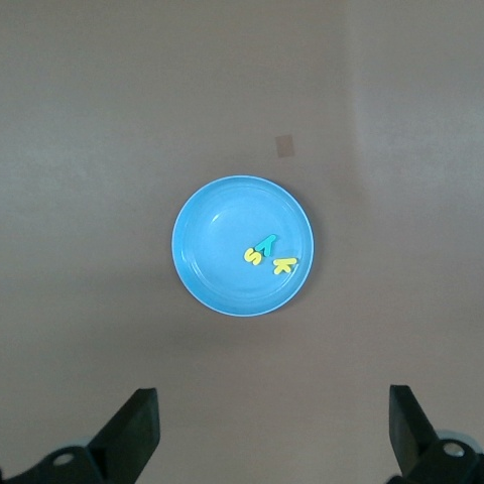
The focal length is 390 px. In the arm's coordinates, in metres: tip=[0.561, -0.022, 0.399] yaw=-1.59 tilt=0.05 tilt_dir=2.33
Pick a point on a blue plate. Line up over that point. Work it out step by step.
Blue plate: pixel (233, 212)
Spot straight below the gripper: (302, 256)
Error right in the image ~ -0.098 m
Error up in the image ~ 0.064 m
Image right, in the arm's axes = (cos(yaw), sin(yaw)) = (cos(-1.59), sin(-1.59)) = (-0.019, -1.000)
Image up, in the arm's axes = (-sin(yaw), cos(yaw)) = (1.000, -0.019)
Move = error right * image right + error up * image up = -0.098 * (-0.019, -1.000) + 0.064 * (1.000, -0.019) = (0.066, 0.097) m
Target = tip + move = (0.561, -0.022) + (0.066, 0.097) = (0.627, 0.075) m
Length of the move = sqrt(0.066**2 + 0.097**2) = 0.117 m
Lined up before moving (within 0.02 m)? 0.117 >= 0.02, so no
